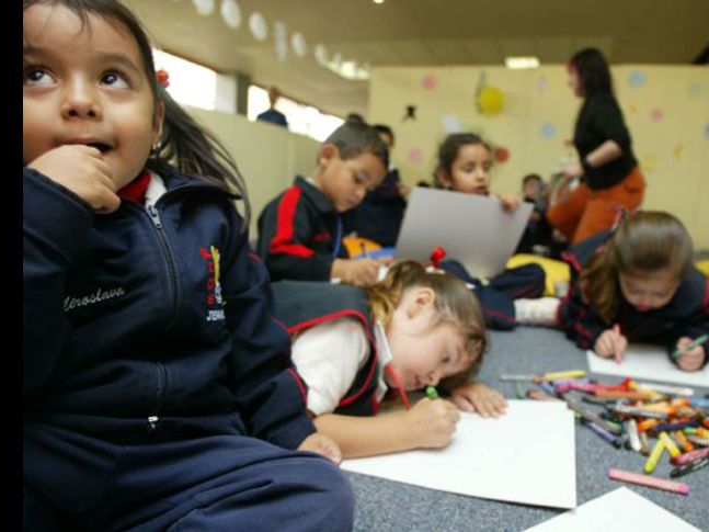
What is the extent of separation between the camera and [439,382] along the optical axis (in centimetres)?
79

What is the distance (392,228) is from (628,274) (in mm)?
889

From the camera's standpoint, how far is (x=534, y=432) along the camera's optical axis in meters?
0.68

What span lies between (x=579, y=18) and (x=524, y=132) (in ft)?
6.31

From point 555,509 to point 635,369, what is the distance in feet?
1.84

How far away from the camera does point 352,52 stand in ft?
3.04

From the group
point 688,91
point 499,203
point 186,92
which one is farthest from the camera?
point 688,91

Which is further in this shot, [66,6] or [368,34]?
[368,34]

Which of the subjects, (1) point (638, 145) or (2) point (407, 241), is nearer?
(2) point (407, 241)

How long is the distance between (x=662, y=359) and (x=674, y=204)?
2.34 meters

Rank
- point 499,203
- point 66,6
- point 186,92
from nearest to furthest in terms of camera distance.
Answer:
1. point 66,6
2. point 186,92
3. point 499,203

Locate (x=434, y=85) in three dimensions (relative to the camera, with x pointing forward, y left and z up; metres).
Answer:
(3.04, -0.44, 1.00)

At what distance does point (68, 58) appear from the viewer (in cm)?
37

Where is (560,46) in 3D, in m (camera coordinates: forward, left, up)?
(1.73, -0.65, 0.70)

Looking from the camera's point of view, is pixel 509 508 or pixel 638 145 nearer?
pixel 509 508

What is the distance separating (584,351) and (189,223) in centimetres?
90

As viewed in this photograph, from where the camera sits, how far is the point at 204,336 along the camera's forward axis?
47 cm

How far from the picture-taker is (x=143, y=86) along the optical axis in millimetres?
411

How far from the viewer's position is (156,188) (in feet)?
1.57

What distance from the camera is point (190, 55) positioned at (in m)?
0.59

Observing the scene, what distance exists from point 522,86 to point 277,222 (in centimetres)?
237

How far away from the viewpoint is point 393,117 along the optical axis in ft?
10.3

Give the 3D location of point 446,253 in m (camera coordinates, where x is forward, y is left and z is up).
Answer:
(1.36, -0.23, 0.03)
